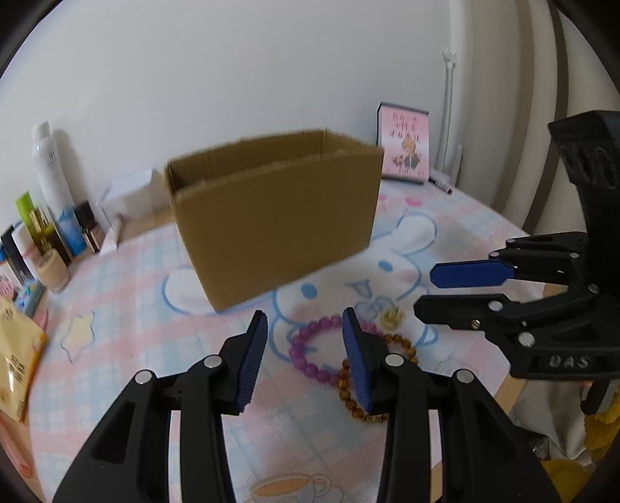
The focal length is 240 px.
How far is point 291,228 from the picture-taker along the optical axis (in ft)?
0.603

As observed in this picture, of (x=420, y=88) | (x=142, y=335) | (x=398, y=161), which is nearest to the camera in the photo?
(x=142, y=335)

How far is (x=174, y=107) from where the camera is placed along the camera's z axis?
286 millimetres

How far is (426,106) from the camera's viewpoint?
521mm

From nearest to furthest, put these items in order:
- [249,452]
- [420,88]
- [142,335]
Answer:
[249,452] → [142,335] → [420,88]

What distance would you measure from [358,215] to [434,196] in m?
0.276

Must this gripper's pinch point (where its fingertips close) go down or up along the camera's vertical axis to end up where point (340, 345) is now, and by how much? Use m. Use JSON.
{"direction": "down", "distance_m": 0.033}

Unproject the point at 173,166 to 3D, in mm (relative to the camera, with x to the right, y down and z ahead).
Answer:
(-122, -86, 183)

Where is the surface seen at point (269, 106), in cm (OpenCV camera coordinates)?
(-6.5, -27.8, 36.5)

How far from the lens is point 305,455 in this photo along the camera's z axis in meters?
0.110

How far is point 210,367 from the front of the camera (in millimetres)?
72

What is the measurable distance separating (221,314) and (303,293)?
3.04 inches

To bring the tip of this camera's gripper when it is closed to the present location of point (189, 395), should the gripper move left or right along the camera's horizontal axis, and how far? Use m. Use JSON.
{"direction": "left", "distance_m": 0.035}

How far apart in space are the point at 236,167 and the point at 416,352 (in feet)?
0.762

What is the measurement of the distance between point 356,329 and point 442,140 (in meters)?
0.780

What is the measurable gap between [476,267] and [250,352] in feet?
0.453

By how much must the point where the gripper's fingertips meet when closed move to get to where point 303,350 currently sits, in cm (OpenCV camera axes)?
(-0.2, 3.5, 4.2)

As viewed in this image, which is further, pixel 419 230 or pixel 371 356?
pixel 419 230

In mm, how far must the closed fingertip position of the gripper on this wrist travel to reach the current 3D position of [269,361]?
60

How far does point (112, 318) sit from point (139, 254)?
0.107 meters

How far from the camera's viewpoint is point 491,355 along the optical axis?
0.503 ft

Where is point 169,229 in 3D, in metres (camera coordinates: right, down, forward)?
(-0.199, -0.043, 0.304)

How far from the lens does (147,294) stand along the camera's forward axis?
0.209 m

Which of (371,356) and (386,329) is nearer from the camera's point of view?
(371,356)

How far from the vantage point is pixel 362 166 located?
183 mm

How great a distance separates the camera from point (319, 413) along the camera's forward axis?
13.3 centimetres

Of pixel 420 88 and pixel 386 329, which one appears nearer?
pixel 386 329
